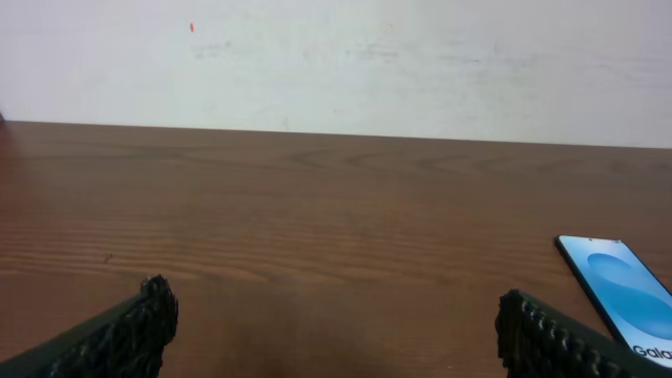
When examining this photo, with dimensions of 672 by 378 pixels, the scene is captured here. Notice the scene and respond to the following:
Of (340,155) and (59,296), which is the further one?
(340,155)

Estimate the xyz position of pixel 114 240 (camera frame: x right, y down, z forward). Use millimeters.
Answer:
(-232, 54, 351)

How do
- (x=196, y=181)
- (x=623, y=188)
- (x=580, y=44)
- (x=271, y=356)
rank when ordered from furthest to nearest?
(x=580, y=44)
(x=623, y=188)
(x=196, y=181)
(x=271, y=356)

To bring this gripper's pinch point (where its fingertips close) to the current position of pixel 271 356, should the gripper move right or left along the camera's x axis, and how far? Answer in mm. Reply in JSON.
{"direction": "left", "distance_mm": 49}

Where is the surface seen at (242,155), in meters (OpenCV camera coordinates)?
(-0.149, -0.052, 0.528)

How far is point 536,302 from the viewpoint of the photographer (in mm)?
83

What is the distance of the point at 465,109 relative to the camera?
0.600 meters

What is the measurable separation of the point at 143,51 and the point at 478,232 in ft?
1.864

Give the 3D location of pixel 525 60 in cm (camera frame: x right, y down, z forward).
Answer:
(30.8, -21.3, 55.8)

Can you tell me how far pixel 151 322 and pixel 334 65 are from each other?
1.739 ft

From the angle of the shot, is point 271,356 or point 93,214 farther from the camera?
point 93,214

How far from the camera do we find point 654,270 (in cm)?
35.4

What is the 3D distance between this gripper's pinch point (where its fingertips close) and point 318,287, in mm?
225

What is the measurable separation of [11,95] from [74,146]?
0.180 metres

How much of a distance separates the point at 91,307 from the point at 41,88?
0.495 meters

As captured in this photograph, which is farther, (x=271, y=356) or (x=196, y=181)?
(x=196, y=181)

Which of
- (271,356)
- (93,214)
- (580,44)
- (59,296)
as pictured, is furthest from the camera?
(580,44)

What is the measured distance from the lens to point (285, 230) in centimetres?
38.0

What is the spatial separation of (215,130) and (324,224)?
32.7 centimetres

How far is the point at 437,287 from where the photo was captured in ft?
1.049

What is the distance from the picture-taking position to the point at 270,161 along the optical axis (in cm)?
51.9

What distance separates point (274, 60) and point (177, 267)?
368 mm

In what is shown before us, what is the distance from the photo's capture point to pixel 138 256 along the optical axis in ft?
1.094

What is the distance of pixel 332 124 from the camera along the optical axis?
610 mm

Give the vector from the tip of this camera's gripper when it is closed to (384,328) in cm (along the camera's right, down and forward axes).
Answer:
(3.9, 8.0, 18.4)

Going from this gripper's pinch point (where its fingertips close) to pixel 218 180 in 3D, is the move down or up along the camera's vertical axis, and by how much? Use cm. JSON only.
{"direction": "up", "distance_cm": 4.6}

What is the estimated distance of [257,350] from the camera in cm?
25.7
